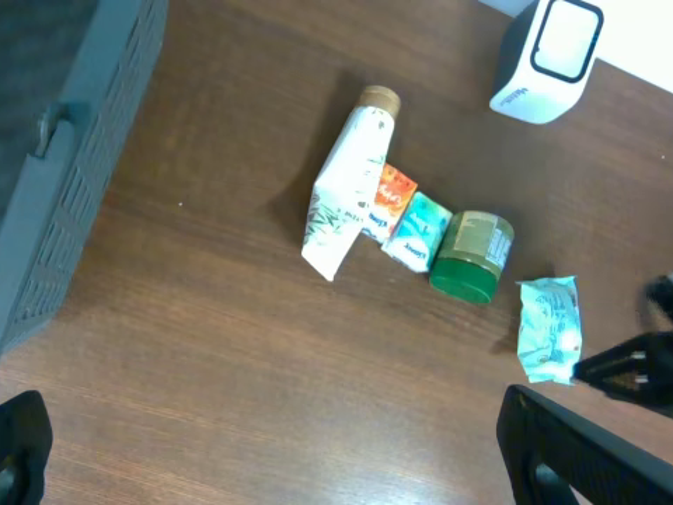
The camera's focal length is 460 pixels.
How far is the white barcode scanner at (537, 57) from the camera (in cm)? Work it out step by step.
Real span ≈ 10.4 cm
Edge pixels: (500, 49), (591, 69)
Apparent span = √((591 − 500)² + (69 − 49)²) = 93 px
Depth = focal length × real span / apparent span = 460 × 10.4 / 93 = 51.4 cm
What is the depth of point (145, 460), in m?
0.433
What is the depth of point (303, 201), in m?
0.499
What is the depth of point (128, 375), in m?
0.439
